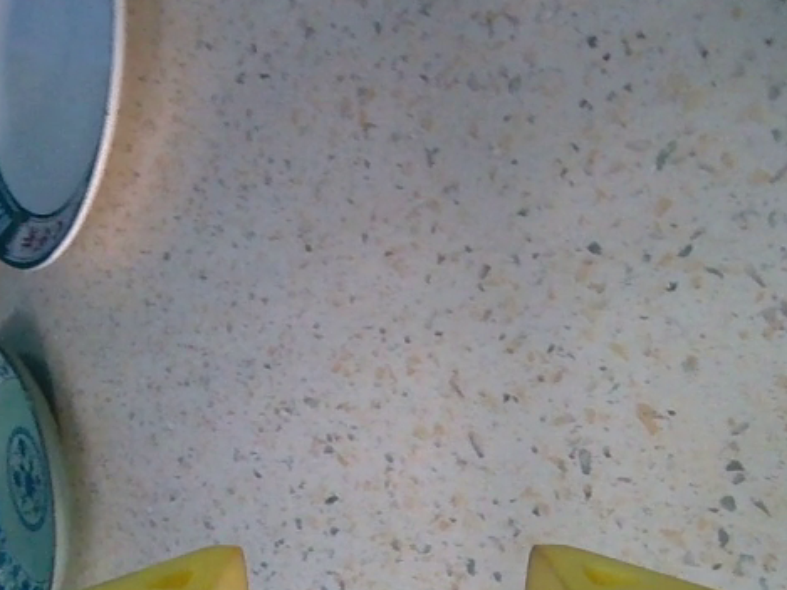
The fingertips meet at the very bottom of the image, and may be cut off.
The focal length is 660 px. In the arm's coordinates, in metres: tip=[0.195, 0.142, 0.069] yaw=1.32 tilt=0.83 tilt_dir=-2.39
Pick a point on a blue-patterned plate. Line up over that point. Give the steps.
Blue-patterned plate: at (7, 465)
Where the gripper would land: (577, 490)
Gap right in the image ≈ -0.324 m
Gap up in the image ≈ -0.045 m (measured parallel to the ground, though from here the point appears above the landing spot)
Image right, in the arm's axes = (cos(yaw), sin(yaw)) = (cos(1.32), sin(1.32)) = (0.248, 0.969)
Image up, in the arm's axes = (-sin(yaw), cos(yaw)) = (-0.969, 0.248)
Move = gap right × image right + gap up × image up = -0.324 × (0.248, 0.969) + (-0.045) × (-0.969, 0.248) = (-0.037, -0.325) m
Target = tip + move = (0.195, 0.142) + (-0.037, -0.325) = (0.158, -0.183) m
Distance to move = √((-0.037)² + (-0.325)²) = 0.327 m
Already lined up (within 0.02 m)? 0.327 ≥ 0.02, so no
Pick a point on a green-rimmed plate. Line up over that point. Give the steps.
Green-rimmed plate: at (36, 7)
Where the gripper would land: (577, 490)
Gap right in the image ≈ -0.245 m
Gap up in the image ≈ 0.172 m
Image right, in the arm's axes = (cos(yaw), sin(yaw)) = (cos(1.32), sin(1.32)) = (0.248, 0.969)
Image up, in the arm's axes = (-sin(yaw), cos(yaw)) = (-0.969, 0.248)
Move = gap right × image right + gap up × image up = -0.245 × (0.248, 0.969) + 0.172 × (-0.969, 0.248) = (-0.227, -0.195) m
Target = tip + move = (0.195, 0.142) + (-0.227, -0.195) = (-0.032, -0.053) m
Distance to move = √((-0.227)² + (-0.195)²) = 0.299 m
Already lined up (within 0.02 m)? 0.299 ≥ 0.02, so no
